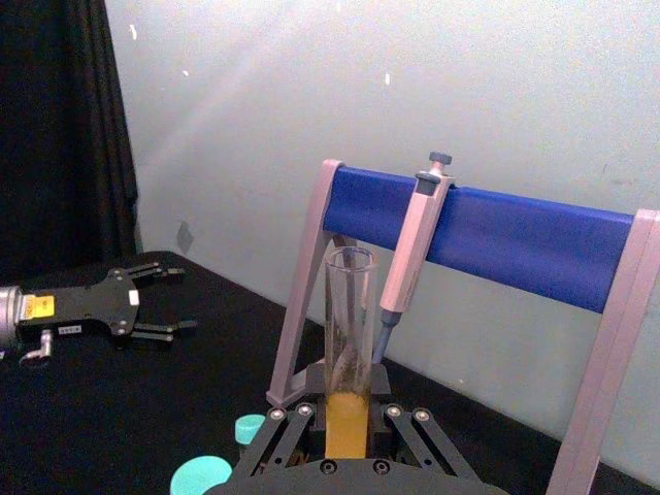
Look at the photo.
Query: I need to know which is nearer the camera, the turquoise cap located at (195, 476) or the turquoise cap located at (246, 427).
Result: The turquoise cap located at (195, 476)
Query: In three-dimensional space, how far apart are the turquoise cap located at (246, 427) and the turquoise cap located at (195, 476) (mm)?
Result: Around 44 mm
